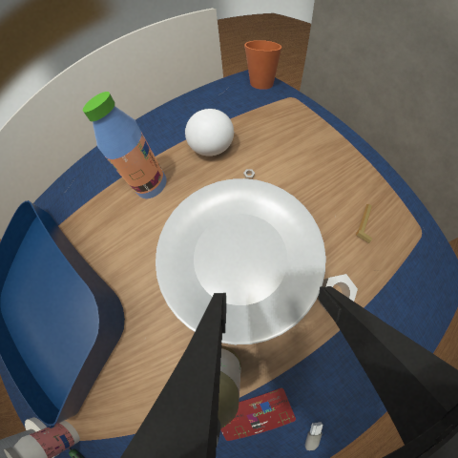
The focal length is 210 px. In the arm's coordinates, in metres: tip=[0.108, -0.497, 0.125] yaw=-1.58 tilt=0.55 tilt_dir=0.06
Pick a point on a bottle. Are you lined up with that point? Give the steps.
Bottle: pixel (125, 146)
Going straight down, the gripper lands at: (261, 299)
Gap right in the picture ≈ -0.129 m
Gap up in the picture ≈ 0.138 m
Picture right, in the arm's axes = (cos(yaw), sin(yaw)) = (cos(-1.58), sin(-1.58)) = (-0.009, -1.000)
Picture up, in the arm's axes = (-sin(yaw), cos(yaw)) = (1.000, -0.009)
Move = gap right · picture right + gap up · picture up = -0.129 · (-0.009, -1.000) + 0.138 · (1.000, -0.009) = (0.139, 0.128) m
New position = tip + move = (0.108, -0.497) + (0.139, 0.128) = (0.247, -0.369) m
Length of the move = √(0.139² + 0.128²) = 0.189 m
Lined up (within 0.02 m)? 0.189 ≥ 0.02, so no
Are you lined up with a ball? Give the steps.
Ball: pixel (209, 132)
Going straight down, the gripper lands at: (261, 299)
Gap right in the picture ≈ -0.052 m
Gap up in the picture ≈ 0.189 m
Picture right, in the arm's axes = (cos(yaw), sin(yaw)) = (cos(-1.58), sin(-1.58)) = (-0.009, -1.000)
Picture up, in the arm's axes = (-sin(yaw), cos(yaw)) = (1.000, -0.009)
Move = gap right · picture right + gap up · picture up = -0.052 · (-0.009, -1.000) + 0.189 · (1.000, -0.009) = (0.189, 0.050) m
New position = tip + move = (0.108, -0.497) + (0.189, 0.050) = (0.297, -0.447) m
Length of the move = √(0.189² + 0.050²) = 0.196 m
Lined up (within 0.02 m)? 0.196 ≥ 0.02, so no
